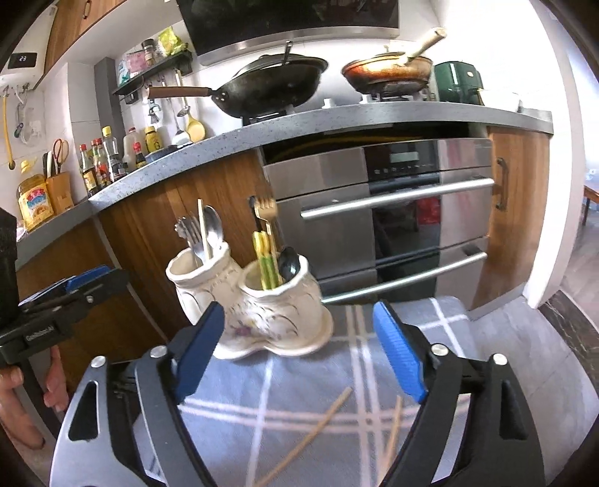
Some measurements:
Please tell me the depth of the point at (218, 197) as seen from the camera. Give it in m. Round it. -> 0.45 meters from the camera.
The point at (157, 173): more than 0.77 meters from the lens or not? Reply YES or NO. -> NO
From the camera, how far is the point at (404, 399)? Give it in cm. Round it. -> Looks like 19 centimeters.
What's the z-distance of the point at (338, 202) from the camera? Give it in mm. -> The point at (338, 202) sits about 474 millimeters away.
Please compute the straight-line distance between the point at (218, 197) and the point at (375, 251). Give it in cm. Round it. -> About 38 centimeters.
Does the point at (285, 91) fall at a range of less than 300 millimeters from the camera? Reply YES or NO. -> NO
